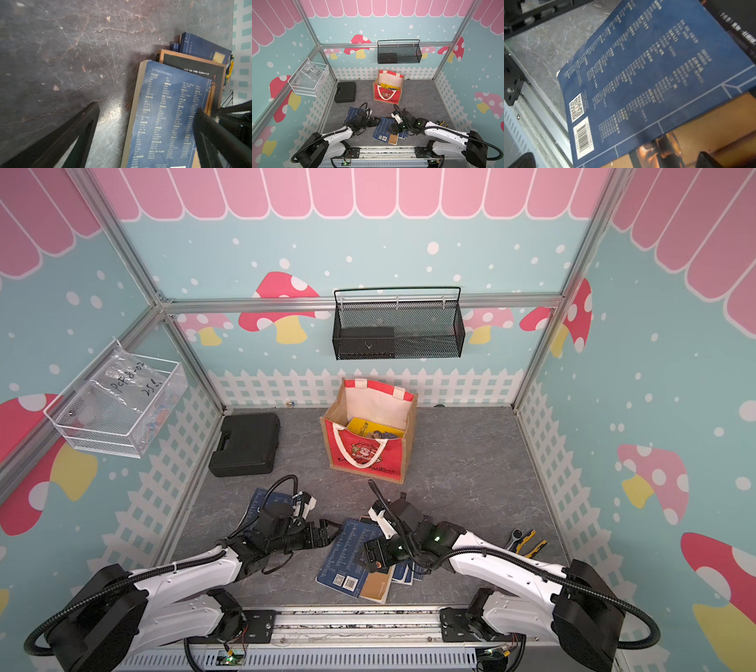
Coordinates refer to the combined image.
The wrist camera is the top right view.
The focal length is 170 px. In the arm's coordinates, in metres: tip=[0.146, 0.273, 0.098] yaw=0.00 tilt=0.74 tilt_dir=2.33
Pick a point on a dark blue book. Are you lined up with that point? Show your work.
Dark blue book: at (652, 57)
Spot straight below the gripper: (644, 144)
Offset right in the picture ≈ 0.003 m
Offset up in the picture ≈ 0.065 m
Picture right, in the arm's axes = (cos(yaw), sin(yaw)) = (cos(0.00), sin(0.00)) = (1.000, 0.000)
Picture up, in the arm's axes = (-sin(yaw), cos(yaw)) = (0.000, 1.000)
Move = offset right * picture right + offset up * picture up = 0.003 * (1.000, 0.000) + 0.065 * (0.000, 1.000) = (0.003, 0.065) m
Target = tip + move = (0.146, 0.273) + (0.003, 0.065) = (0.149, 0.338) m
Distance to move = sqrt(0.003^2 + 0.065^2) = 0.065 m
Lined up (within 0.02 m)? 0.065 >= 0.02, so no
